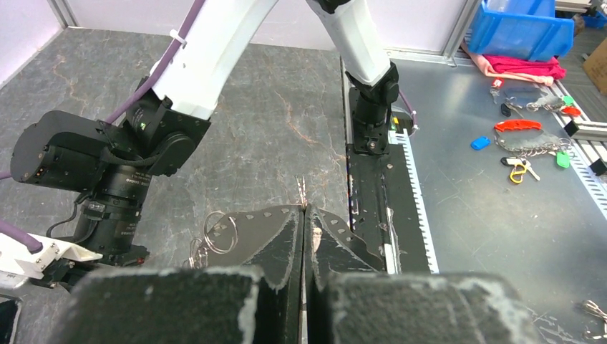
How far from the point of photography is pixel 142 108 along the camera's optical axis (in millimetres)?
321

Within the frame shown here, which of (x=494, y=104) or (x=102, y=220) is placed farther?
(x=494, y=104)

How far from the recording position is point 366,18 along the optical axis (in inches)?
16.11

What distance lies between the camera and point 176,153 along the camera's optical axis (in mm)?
331

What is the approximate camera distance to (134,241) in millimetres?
451

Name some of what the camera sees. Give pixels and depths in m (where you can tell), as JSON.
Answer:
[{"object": "wire", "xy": [303, 189]}, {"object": "blue bin", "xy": [530, 29], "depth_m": 0.745}]

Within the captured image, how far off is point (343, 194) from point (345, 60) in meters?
0.219

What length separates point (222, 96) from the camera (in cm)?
66.9

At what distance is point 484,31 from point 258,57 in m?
0.570

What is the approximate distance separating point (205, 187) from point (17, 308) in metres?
0.274

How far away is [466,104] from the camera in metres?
0.726

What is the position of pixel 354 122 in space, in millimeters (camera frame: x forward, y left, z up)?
(632, -94, 104)

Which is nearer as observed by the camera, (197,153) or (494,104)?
(197,153)

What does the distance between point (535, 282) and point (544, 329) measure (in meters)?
0.068

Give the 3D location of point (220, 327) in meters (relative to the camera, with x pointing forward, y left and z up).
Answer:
(0.030, 0.009, -0.015)

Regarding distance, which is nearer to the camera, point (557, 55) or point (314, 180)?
point (314, 180)

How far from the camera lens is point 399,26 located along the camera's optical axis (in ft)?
2.640

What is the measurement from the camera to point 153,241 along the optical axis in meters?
0.453
